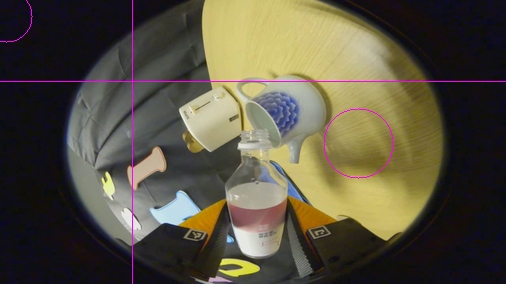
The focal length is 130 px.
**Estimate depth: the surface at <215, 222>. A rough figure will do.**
9 cm.

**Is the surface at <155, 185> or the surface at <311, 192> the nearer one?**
The surface at <311, 192>.

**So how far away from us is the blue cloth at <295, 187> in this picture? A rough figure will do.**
39 cm.

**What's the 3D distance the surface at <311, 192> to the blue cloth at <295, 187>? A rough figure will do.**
9 cm.

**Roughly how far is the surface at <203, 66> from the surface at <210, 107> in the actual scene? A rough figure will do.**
32 cm.

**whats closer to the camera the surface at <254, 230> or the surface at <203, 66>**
The surface at <254, 230>.

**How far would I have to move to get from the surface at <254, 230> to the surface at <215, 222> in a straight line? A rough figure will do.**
4 cm.

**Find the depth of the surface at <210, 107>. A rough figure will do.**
32 cm.

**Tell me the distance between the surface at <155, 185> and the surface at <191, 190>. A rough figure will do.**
21 cm.

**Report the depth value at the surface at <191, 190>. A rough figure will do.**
47 cm.

